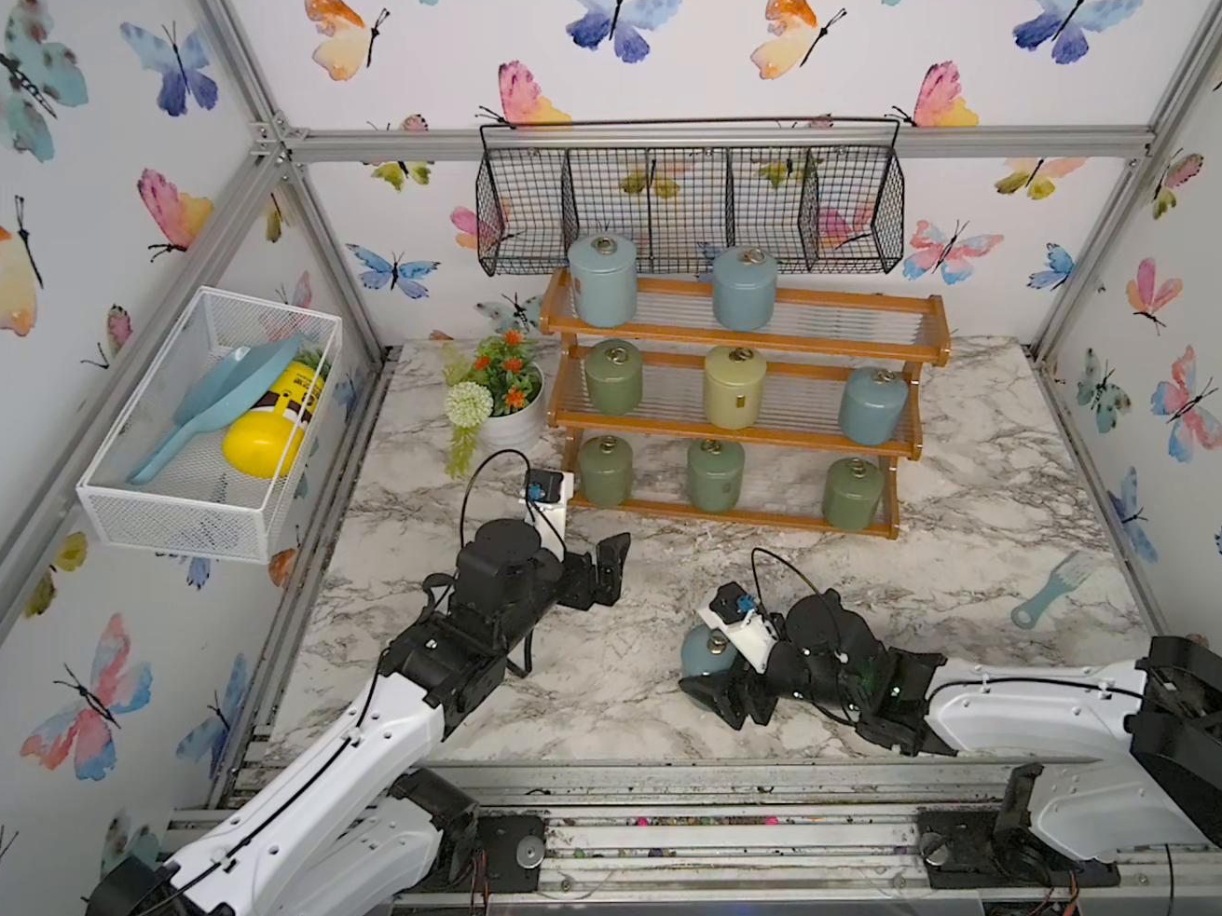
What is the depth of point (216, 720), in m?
0.86
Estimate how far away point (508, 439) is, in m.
1.05
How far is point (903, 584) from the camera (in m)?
0.96
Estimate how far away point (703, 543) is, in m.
1.00
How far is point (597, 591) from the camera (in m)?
0.73
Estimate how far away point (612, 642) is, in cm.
90.9
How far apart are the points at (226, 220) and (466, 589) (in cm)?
57.0
